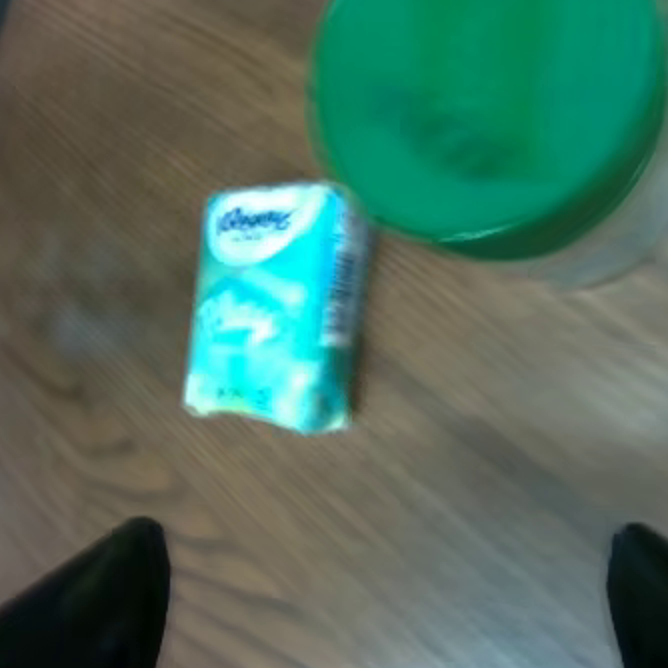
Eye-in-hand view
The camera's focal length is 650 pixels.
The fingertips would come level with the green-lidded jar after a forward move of 1.6 inches.
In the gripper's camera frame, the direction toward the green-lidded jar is up.
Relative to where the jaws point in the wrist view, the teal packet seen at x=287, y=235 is 0.5 inches up.
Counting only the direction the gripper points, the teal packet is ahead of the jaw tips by 4.5 inches.
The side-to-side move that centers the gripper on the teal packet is 1.3 inches left.
